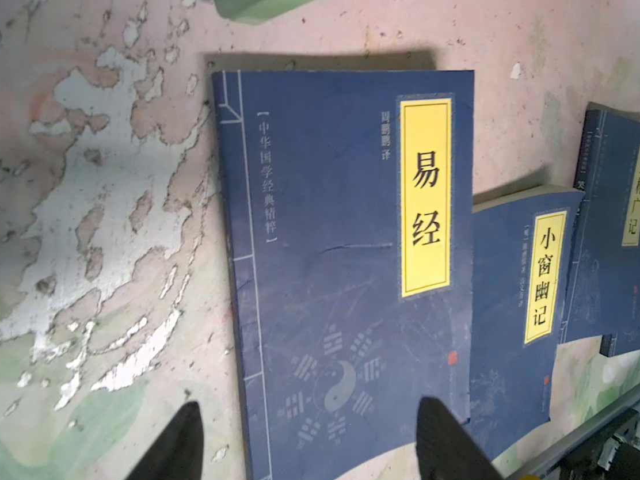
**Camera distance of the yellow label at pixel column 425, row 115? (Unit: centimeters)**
Measured from the camera, the yellow label at pixel column 425, row 115 is 18 cm away.

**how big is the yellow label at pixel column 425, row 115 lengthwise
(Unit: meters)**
Judging from the image, the yellow label at pixel column 425, row 115 is about 0.09 m long.

